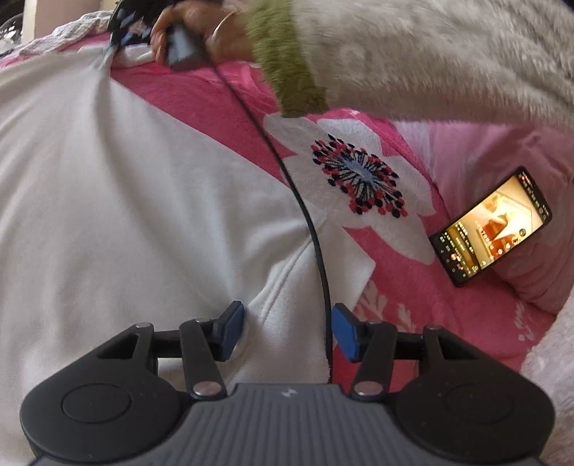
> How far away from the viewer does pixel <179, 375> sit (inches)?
4.6
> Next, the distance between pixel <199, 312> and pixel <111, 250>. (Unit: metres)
0.067
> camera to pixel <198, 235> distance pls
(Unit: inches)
6.8
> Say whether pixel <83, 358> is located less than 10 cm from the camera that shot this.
yes
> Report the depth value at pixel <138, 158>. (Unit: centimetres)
19.1
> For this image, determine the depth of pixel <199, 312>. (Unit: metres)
0.146
